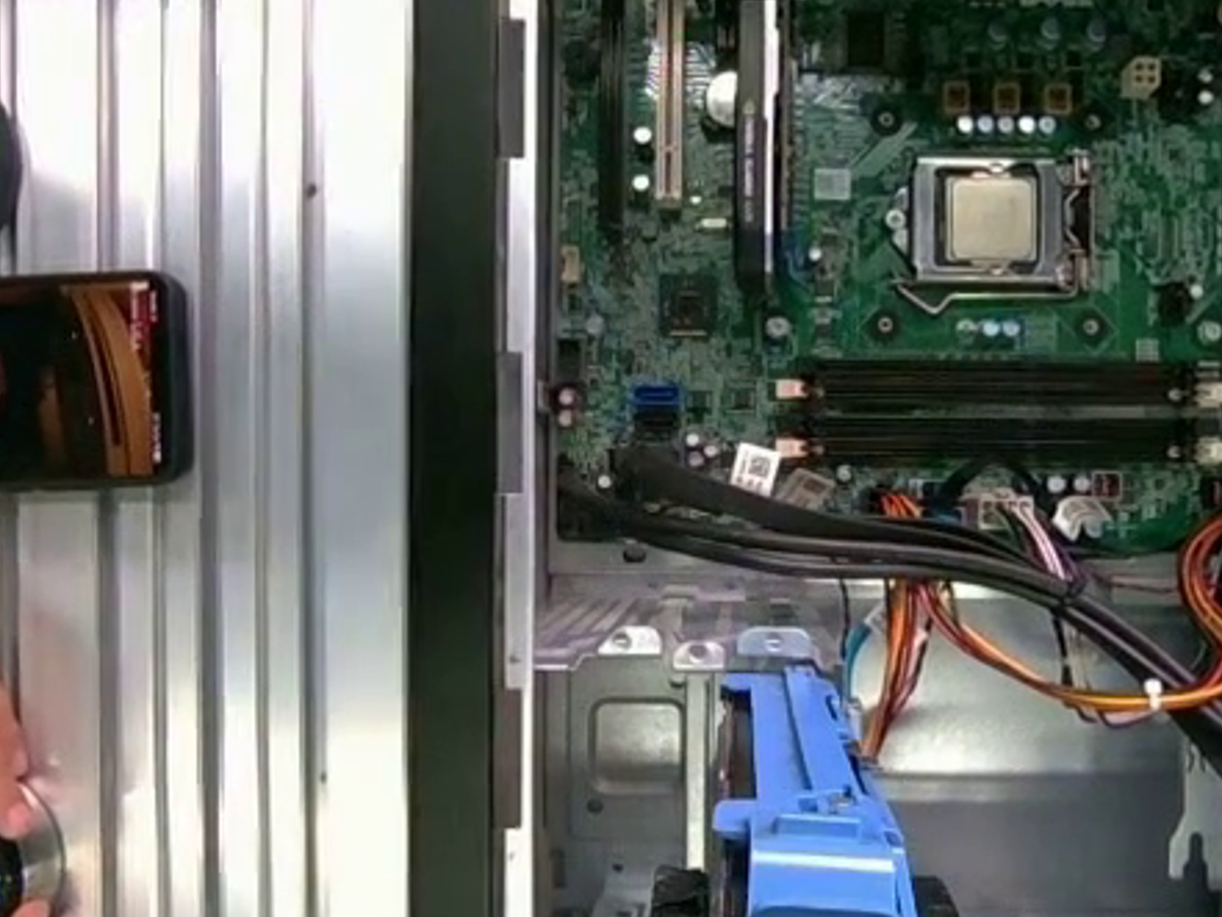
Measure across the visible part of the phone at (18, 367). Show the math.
Physical span ≈ 7.8 cm
Edges: (15, 279), (23, 489)
Span in the image = √((23 − 15)² + (489 − 279)²) = 210 px
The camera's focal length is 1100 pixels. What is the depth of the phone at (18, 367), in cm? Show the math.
Depth = focal length × physical span / span in the image = 1100 × 7.8 / 210 = 40.9 cm
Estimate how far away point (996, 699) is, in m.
0.413
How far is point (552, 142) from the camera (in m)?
0.391
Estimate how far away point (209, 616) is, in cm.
41.5
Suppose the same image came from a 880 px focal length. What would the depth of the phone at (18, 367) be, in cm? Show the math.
Depth = focal length × physical span / span in the image = 880 × 7.8 / 210 = 32.7 cm
